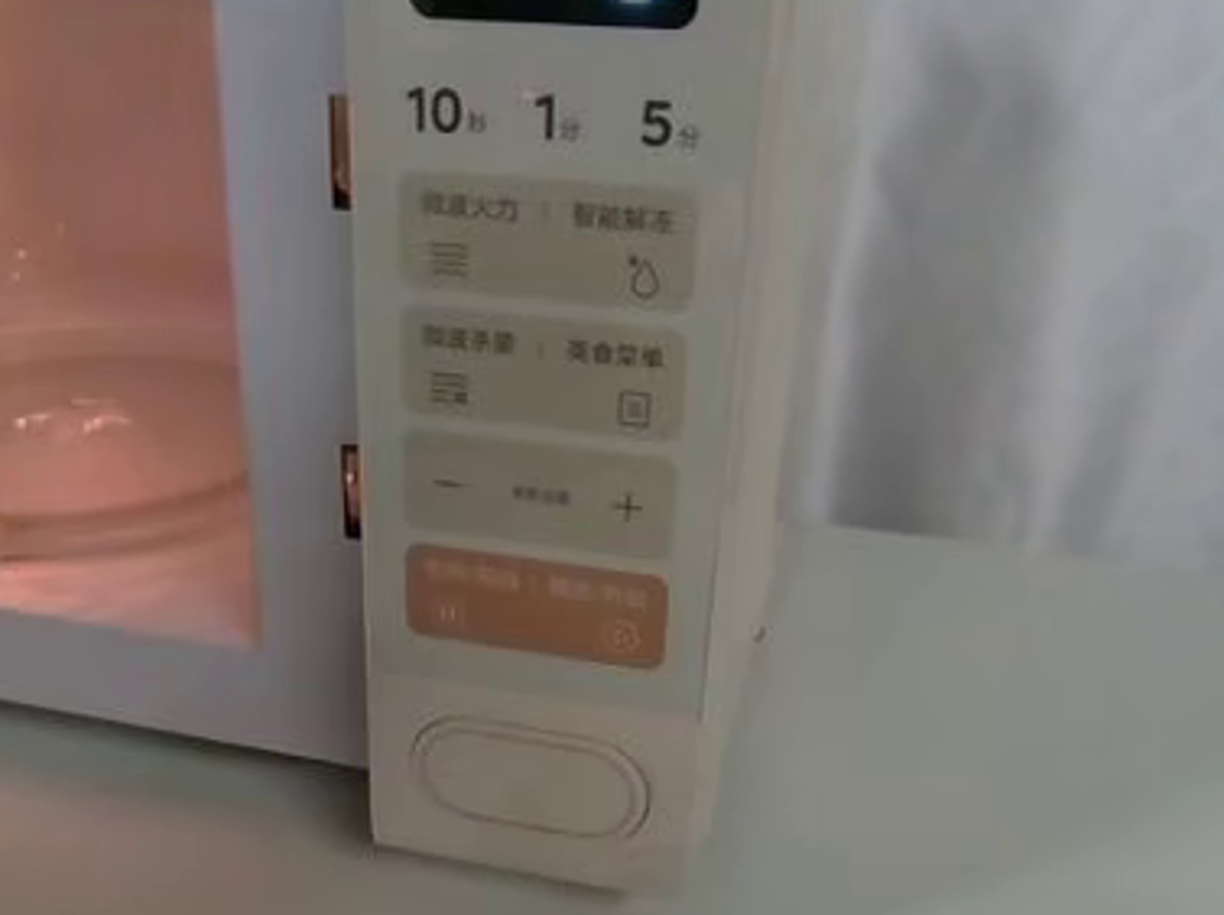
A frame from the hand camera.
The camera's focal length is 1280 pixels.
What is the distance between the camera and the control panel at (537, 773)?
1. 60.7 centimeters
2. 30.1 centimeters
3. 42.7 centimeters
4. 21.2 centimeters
2. 30.1 centimeters
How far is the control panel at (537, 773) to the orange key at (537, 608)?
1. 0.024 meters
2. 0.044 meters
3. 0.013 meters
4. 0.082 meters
2. 0.044 meters
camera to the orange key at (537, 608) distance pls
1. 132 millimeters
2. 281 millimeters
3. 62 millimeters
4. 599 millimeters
2. 281 millimeters
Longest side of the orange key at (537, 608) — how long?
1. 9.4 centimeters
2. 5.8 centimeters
2. 5.8 centimeters
